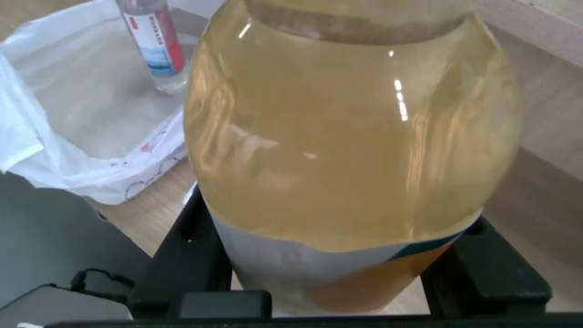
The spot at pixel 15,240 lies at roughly 91 cm from the camera.
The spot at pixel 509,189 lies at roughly 42 cm from the camera.
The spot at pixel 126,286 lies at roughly 89 cm from the camera.
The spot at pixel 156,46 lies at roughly 40 cm from the camera.
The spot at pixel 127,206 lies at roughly 39 cm from the camera.
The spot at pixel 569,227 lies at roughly 40 cm from the camera.
